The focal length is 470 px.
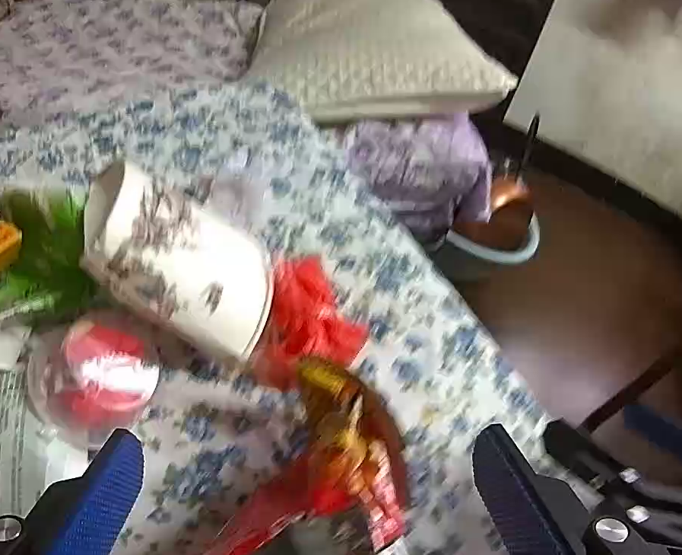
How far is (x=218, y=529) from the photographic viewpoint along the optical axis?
169 mm

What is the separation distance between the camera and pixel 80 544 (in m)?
0.070

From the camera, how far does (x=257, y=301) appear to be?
206 millimetres

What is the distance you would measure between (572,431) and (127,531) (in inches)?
7.51

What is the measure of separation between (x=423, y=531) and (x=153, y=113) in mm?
366

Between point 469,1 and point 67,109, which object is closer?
point 67,109

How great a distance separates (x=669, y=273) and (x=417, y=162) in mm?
1431

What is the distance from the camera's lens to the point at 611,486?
14.3 cm

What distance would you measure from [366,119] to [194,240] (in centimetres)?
45.2

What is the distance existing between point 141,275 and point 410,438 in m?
0.145

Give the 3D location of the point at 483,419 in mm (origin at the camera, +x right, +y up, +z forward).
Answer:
(77, -75, 237)

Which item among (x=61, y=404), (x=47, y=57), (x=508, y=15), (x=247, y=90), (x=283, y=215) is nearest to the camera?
(x=61, y=404)

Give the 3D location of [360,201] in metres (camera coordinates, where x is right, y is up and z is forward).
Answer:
(0.014, 0.055, 0.334)

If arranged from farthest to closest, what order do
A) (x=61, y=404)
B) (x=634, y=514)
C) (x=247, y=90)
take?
(x=247, y=90) → (x=61, y=404) → (x=634, y=514)

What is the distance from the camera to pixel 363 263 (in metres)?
0.291

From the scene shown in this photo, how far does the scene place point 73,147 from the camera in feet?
1.016

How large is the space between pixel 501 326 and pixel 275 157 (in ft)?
2.667

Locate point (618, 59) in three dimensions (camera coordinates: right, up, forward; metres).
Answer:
(0.921, 0.725, 1.229)

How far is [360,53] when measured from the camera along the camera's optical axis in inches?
23.33

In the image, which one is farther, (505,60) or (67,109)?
(505,60)

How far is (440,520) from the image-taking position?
19.3 cm

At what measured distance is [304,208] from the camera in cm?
31.2
